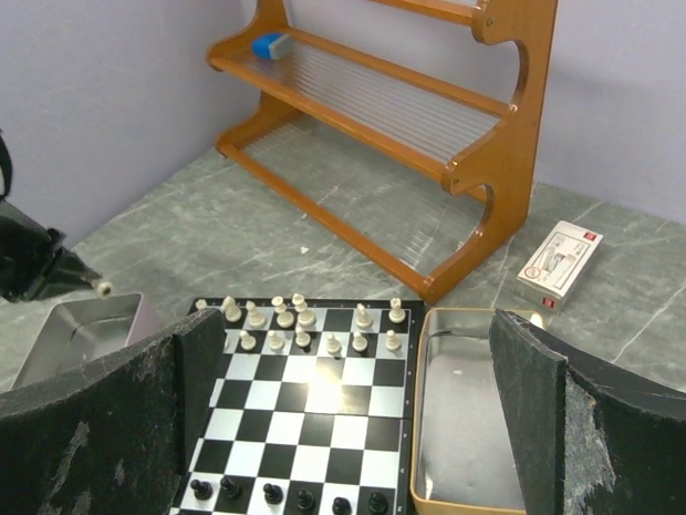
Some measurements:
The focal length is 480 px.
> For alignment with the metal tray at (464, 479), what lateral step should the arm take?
Right by 8.5 centimeters
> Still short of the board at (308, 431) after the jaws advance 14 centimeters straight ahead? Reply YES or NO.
NO
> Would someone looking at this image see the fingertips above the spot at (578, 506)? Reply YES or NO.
YES
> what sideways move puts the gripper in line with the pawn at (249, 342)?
Left by 13.2 centimeters
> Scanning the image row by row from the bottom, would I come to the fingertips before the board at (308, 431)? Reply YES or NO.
NO
